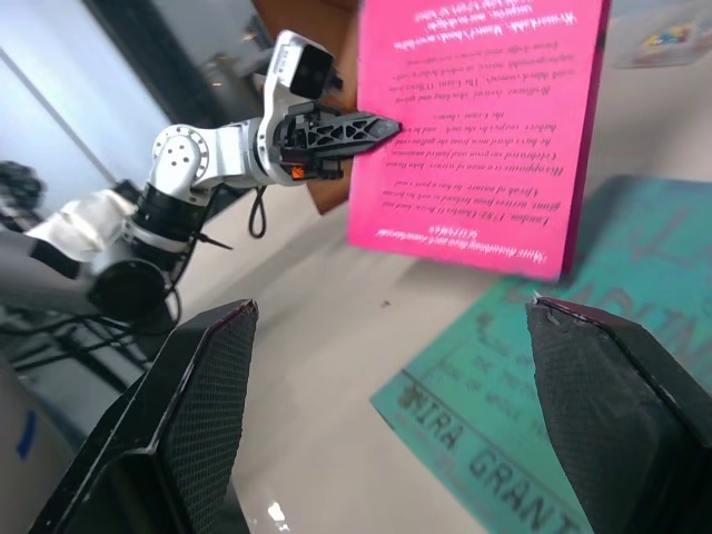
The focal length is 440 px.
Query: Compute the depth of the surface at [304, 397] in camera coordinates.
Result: about 34 cm
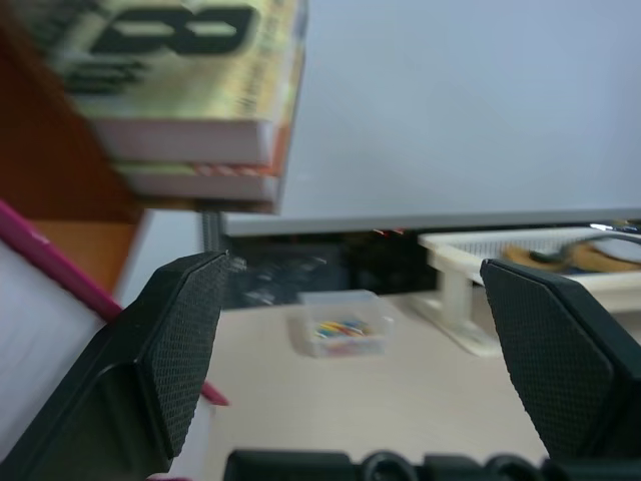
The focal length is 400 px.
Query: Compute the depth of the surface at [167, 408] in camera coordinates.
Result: about 7 cm
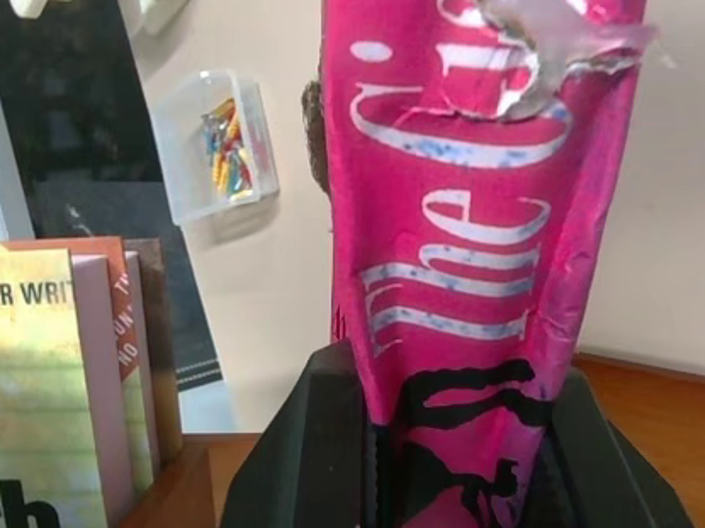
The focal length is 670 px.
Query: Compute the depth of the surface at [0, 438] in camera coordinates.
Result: about 17 cm
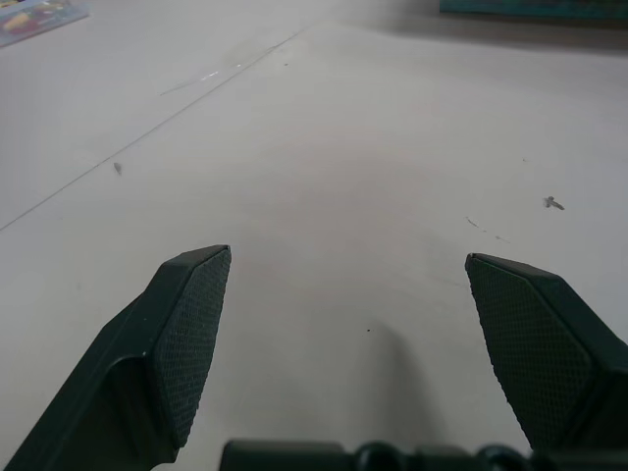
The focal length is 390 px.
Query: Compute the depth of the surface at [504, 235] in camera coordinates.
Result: about 14 cm
